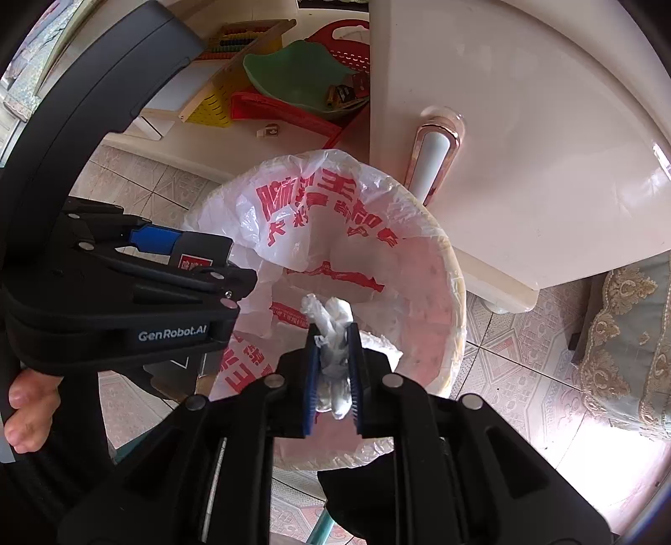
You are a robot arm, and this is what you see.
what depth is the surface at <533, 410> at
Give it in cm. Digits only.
33.8
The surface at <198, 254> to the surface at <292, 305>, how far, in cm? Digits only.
25.0
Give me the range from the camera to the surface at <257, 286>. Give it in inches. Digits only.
11.2
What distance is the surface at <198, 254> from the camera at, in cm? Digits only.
14.3
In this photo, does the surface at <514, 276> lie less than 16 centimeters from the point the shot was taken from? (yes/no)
No
